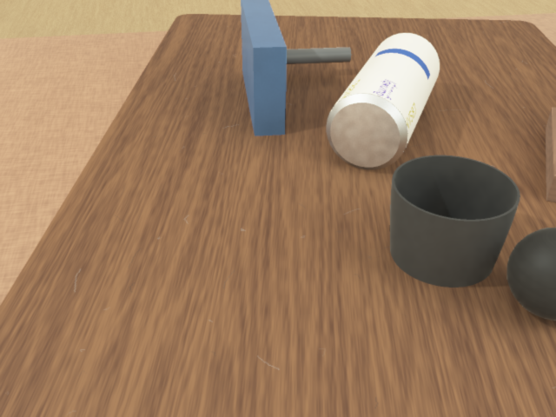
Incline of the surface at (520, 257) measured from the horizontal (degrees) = 63
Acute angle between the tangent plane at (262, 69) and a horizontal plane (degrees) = 90
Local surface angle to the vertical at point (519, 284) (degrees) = 1
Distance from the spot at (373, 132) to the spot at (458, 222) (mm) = 117
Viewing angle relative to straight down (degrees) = 56
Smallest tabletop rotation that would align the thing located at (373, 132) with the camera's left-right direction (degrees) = 69
